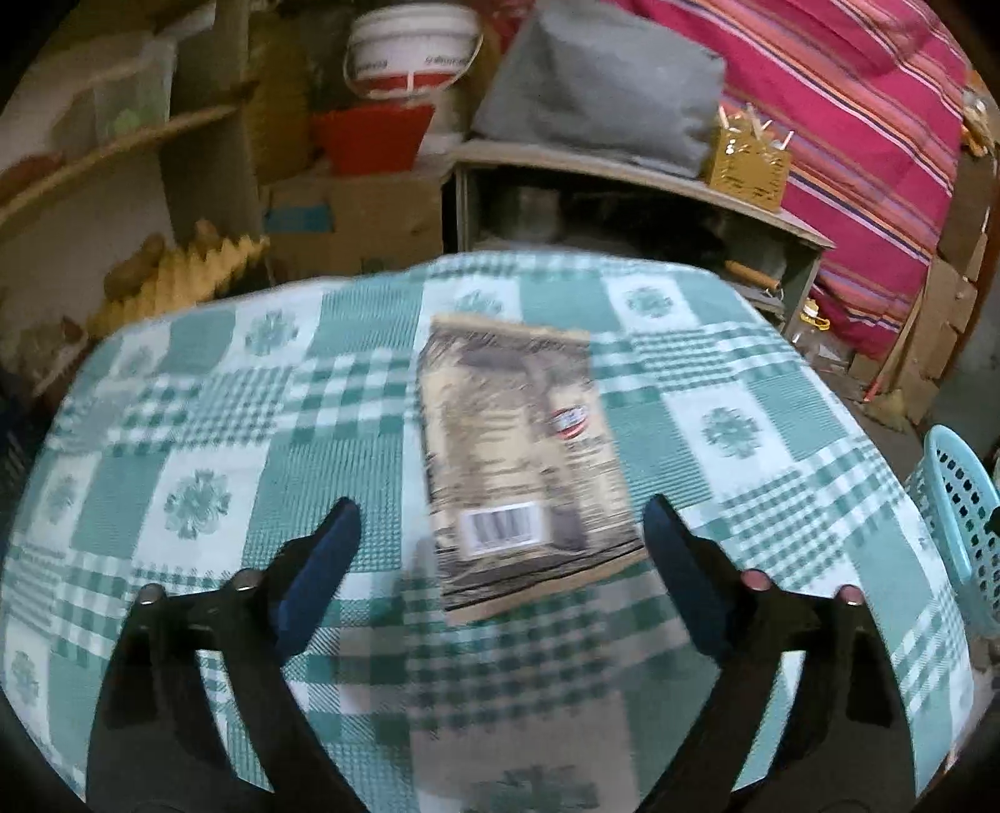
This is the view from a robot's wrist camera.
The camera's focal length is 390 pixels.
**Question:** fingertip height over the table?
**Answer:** 0.040 m.

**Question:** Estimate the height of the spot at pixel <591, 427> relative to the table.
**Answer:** 0.025 m.

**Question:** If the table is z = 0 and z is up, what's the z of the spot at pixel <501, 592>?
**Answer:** 0.018 m.

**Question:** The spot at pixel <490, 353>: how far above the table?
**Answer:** 0.053 m.

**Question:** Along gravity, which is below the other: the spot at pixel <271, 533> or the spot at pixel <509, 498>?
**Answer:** The spot at pixel <271, 533>.

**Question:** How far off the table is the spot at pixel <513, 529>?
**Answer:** 0.025 m.

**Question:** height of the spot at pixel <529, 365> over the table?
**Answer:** 0.046 m.

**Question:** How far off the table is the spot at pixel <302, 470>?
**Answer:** 0.000 m.

